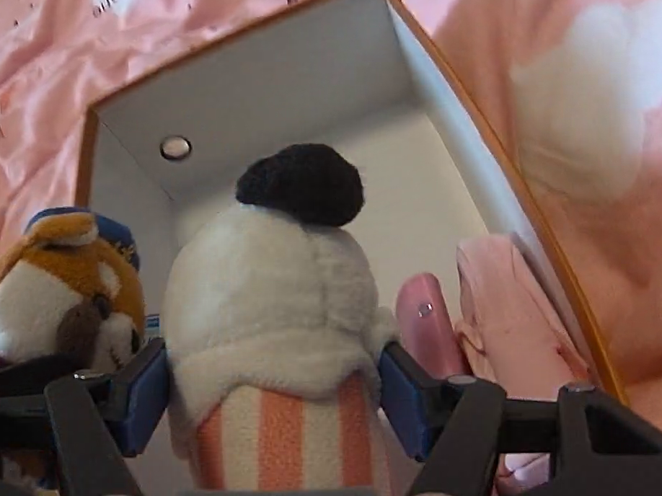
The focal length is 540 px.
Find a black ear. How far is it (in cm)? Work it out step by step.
Location: (308, 183)
Endpoints: (292, 217), (317, 144)
Size in pixels = √((317 − 292)² + (217 − 144)²) = 77 px
Real size ≈ 2.0 cm
Depth = focal length × real size / size in pixels = 540 × 2.0 / 77 = 14.0 cm
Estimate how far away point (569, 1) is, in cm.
26.9
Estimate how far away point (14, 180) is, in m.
0.516
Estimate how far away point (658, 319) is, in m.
0.173
